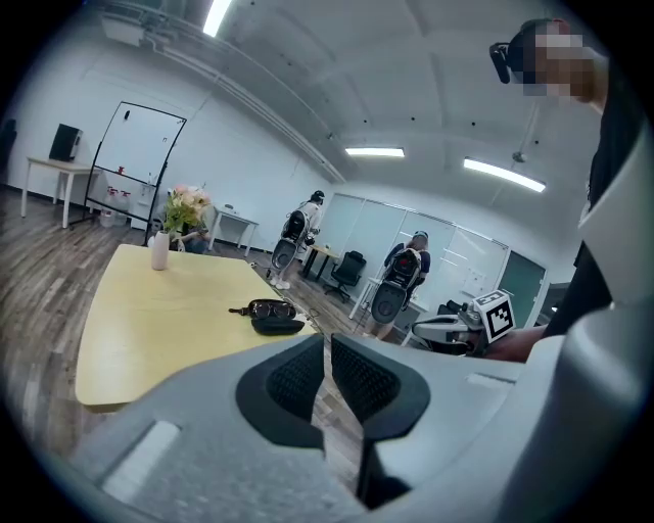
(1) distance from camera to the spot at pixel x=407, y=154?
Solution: About 2.956 m.
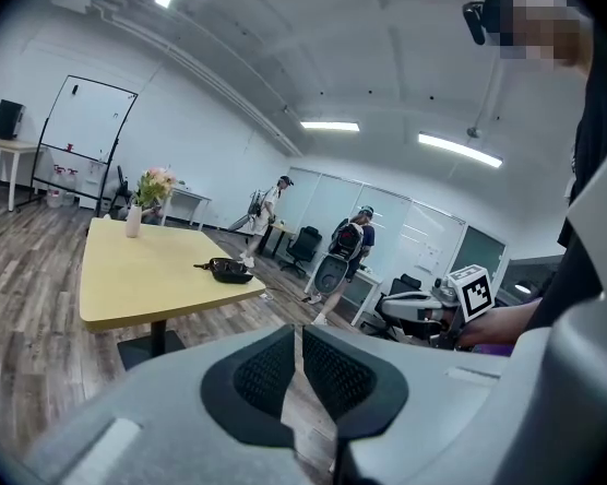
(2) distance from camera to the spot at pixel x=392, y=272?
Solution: About 2.984 m.
